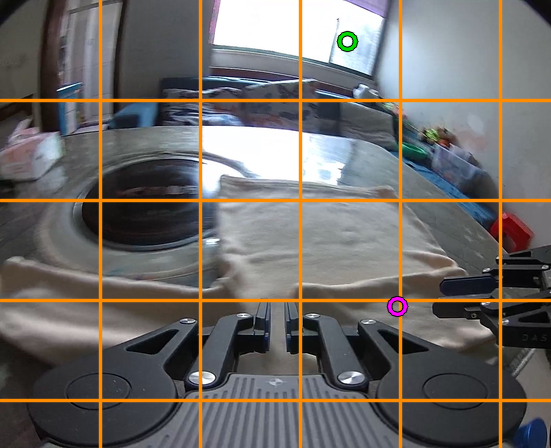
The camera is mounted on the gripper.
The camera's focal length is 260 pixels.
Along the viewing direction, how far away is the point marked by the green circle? Approximately 2.287 m.
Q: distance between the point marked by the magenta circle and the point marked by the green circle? Approximately 3.321 m.
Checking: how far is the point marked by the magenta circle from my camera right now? Approximately 0.207 m.
